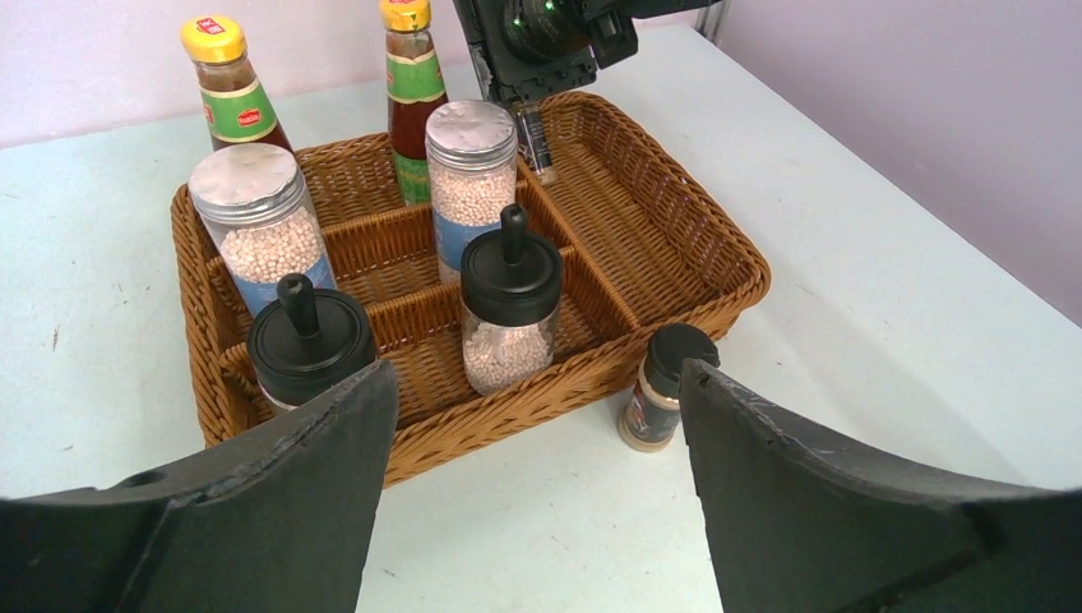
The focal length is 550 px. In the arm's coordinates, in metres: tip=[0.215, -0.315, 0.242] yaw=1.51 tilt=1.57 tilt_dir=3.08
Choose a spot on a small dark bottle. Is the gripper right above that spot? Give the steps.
Small dark bottle: pixel (681, 344)
Where the gripper would land: (505, 583)
Error right in the image ≈ 0.093 m
Error up in the image ≈ 0.104 m
Image right, in the arm's axes = (cos(yaw), sin(yaw)) = (cos(1.51), sin(1.51)) = (0.061, 0.998)
Image up, in the arm's axes = (-sin(yaw), cos(yaw)) = (-0.998, 0.061)
Move = error right × image right + error up × image up = 0.093 × (0.061, 0.998) + 0.104 × (-0.998, 0.061) = (-0.098, 0.099) m
New position = tip + move = (0.215, -0.315) + (-0.098, 0.099) = (0.117, -0.216) m
Length of the move = √((-0.098)² + 0.099²) = 0.139 m
Lined up (within 0.02 m)? 0.139 ≥ 0.02, so no
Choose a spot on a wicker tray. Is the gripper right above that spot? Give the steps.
Wicker tray: pixel (666, 264)
Where the gripper would land: (505, 583)
Error right in the image ≈ 0.130 m
Error up in the image ≈ 0.255 m
Image right, in the arm's axes = (cos(yaw), sin(yaw)) = (cos(1.51), sin(1.51)) = (0.061, 0.998)
Image up, in the arm's axes = (-sin(yaw), cos(yaw)) = (-0.998, 0.061)
Move = error right × image right + error up × image up = 0.130 × (0.061, 0.998) + 0.255 × (-0.998, 0.061) = (-0.247, 0.145) m
New position = tip + move = (0.215, -0.315) + (-0.247, 0.145) = (-0.032, -0.170) m
Length of the move = √((-0.247)² + 0.145²) = 0.286 m
Lined up (within 0.02 m)? 0.286 ≥ 0.02, so no
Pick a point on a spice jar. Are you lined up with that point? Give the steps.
Spice jar: pixel (245, 181)
Where the gripper would land: (505, 583)
Error right in the image ≈ -0.155 m
Error up in the image ≈ 0.160 m
Image right, in the arm's axes = (cos(yaw), sin(yaw)) = (cos(1.51), sin(1.51)) = (0.061, 0.998)
Image up, in the arm's axes = (-sin(yaw), cos(yaw)) = (-0.998, 0.061)
Move = error right × image right + error up × image up = -0.155 × (0.061, 0.998) + 0.160 × (-0.998, 0.061) = (-0.169, -0.145) m
New position = tip + move = (0.215, -0.315) + (-0.169, -0.145) = (0.046, -0.460) m
Length of the move = √((-0.169)² + (-0.145)²) = 0.223 m
Lined up (within 0.02 m)? 0.223 ≥ 0.02, so no
